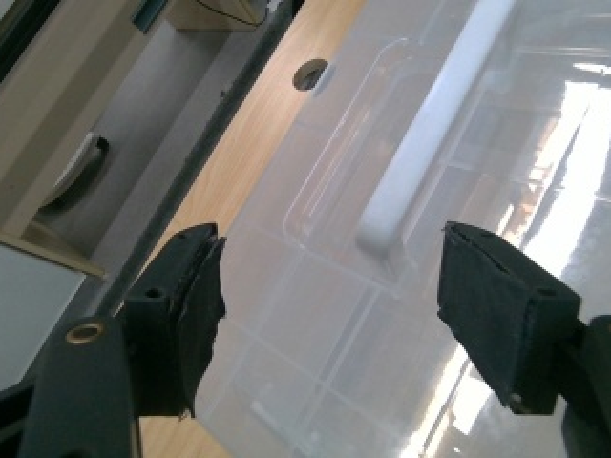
### Of the handle located at column 432, row 123 and the point at column 264, row 161, is the latter farther from the camera?
1) Yes
2) No
1) Yes

### From where the camera stands, is the point at column 531, row 388 or the point at column 113, row 20 closer?
1) the point at column 531, row 388
2) the point at column 113, row 20
1) the point at column 531, row 388

### Camera distance of the point at column 495, row 201?
1) 0.708 m
2) 0.341 m
2) 0.341 m

### Please report how much more distance separates the camera from the point at column 172, row 201 than from the point at column 522, row 367.
1) 0.819 m
2) 1.407 m
3) 2.417 m
2) 1.407 m

